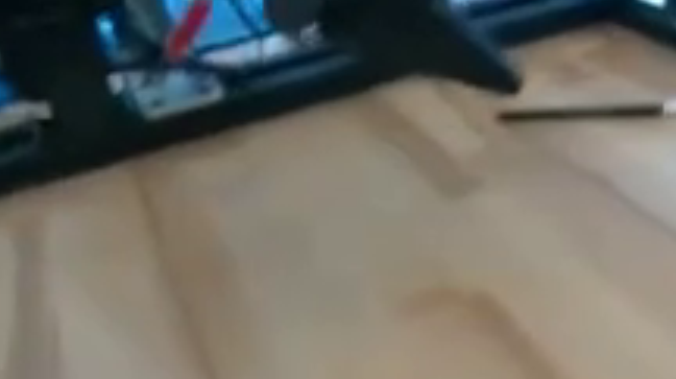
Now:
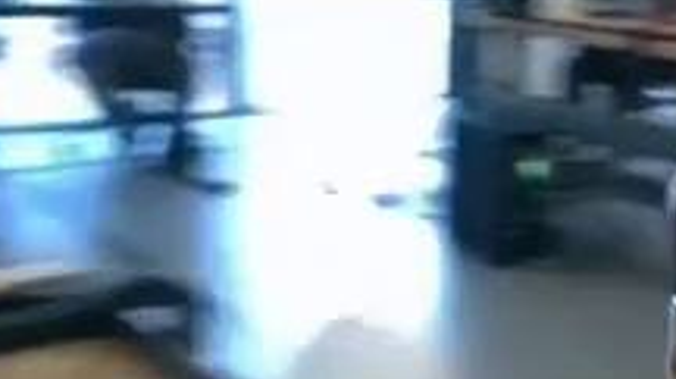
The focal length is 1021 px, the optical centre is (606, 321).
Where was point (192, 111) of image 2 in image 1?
out of view
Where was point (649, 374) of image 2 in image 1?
out of view
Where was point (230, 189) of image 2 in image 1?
out of view
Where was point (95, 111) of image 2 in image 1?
out of view
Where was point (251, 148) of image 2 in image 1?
out of view
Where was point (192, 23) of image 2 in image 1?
out of view
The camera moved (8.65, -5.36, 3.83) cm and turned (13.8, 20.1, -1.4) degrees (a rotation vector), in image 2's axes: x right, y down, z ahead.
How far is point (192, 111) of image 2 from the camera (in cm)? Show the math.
Match in image 1: out of view, so can't triangulate
Depth: about 445.5 cm
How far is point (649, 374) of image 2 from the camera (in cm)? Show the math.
Match in image 1: out of view, so can't triangulate
Depth: about 281.7 cm
